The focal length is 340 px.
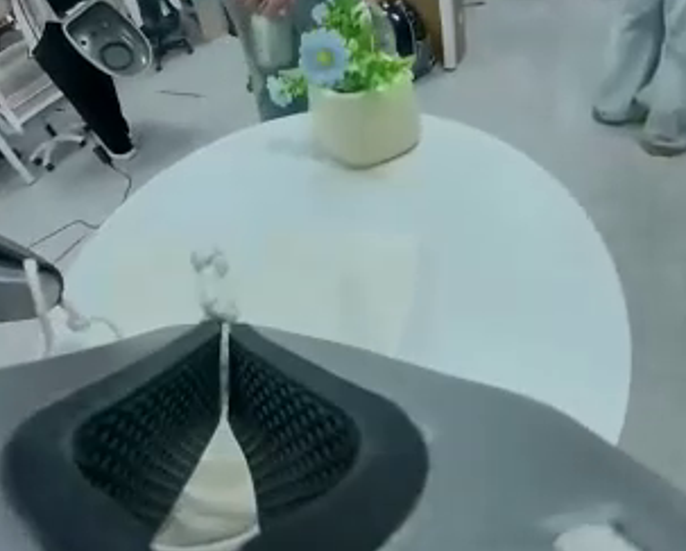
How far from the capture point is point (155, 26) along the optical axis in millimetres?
2170

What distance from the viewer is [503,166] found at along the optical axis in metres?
0.311

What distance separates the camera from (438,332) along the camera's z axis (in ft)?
0.790

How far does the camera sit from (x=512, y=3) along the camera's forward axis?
78.14 inches

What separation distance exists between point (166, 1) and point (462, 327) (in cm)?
347.8

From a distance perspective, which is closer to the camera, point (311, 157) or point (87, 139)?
point (311, 157)

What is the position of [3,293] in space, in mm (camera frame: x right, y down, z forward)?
(-162, 24, 122)

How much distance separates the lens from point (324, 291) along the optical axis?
26.5 cm

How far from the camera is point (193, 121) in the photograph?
1.733m

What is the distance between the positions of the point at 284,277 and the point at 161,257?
13.1 cm

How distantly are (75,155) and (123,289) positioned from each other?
7.509 feet

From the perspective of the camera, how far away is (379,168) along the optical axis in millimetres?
337

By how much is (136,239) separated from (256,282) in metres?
0.163

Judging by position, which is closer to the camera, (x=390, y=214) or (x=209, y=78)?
(x=390, y=214)

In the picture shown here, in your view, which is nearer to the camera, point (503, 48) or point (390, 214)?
point (390, 214)

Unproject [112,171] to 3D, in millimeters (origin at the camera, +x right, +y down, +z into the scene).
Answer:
(-1277, -526, 1561)

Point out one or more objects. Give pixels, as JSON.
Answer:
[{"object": "thin white drawstring", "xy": [209, 273]}]

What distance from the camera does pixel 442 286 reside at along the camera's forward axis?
259 millimetres
